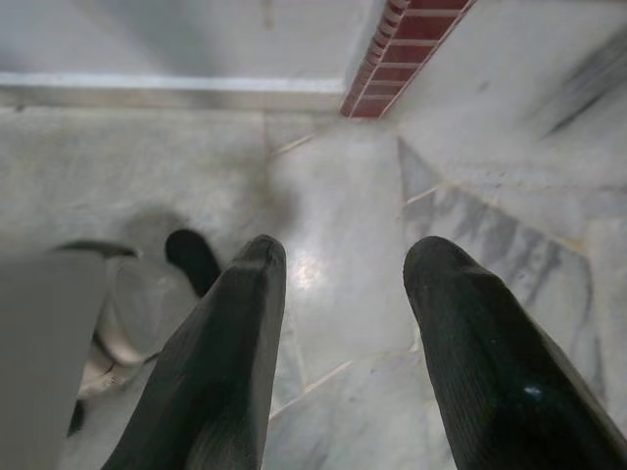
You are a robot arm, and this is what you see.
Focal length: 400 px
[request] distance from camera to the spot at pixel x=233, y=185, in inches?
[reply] 26.0 in
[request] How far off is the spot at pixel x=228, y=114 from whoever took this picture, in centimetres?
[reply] 65.5 cm
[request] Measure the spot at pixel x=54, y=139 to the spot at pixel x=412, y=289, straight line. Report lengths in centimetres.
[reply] 71.1 cm
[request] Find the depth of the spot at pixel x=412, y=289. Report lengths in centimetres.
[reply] 9.4 cm
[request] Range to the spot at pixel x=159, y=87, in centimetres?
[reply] 54.7 cm
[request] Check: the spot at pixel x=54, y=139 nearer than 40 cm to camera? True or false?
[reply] false
